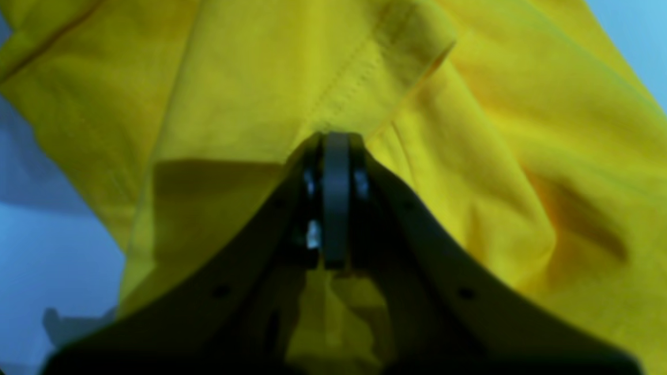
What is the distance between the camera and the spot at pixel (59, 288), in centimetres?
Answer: 13.5
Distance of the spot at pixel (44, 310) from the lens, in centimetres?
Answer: 13.6
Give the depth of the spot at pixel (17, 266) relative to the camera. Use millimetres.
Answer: 134
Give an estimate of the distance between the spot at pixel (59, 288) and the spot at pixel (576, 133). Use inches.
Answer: 8.8
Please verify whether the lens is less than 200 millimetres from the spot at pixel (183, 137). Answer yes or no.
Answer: yes
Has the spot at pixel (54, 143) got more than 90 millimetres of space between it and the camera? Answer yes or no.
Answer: yes
